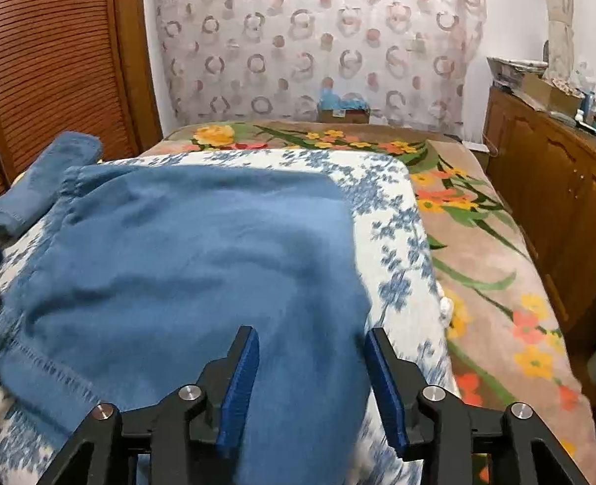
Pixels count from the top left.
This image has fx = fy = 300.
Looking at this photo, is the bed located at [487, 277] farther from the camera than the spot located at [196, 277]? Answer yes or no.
Yes
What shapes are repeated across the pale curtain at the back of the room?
Rings and dots
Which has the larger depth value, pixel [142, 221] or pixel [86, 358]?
I think pixel [142, 221].
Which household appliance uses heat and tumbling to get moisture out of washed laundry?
A tumble dryer
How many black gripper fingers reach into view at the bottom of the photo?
Two
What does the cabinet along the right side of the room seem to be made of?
Wood
